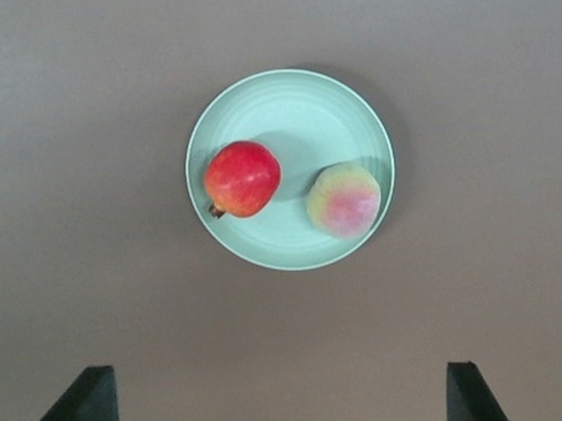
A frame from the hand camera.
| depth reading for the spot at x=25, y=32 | 607 mm |
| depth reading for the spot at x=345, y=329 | 687 mm |
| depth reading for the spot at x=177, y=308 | 702 mm |
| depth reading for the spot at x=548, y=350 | 669 mm |
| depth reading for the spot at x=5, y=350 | 749 mm |
